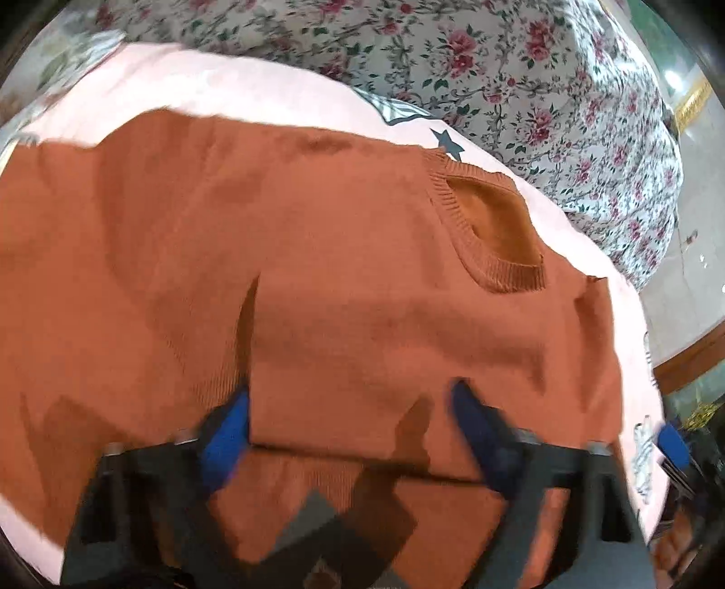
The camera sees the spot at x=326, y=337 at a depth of 11.8 centimeters.
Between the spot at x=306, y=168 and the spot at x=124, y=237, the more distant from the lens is the spot at x=306, y=168.
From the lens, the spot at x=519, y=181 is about 30.5 centimeters away.
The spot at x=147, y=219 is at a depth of 10.0 centimeters.
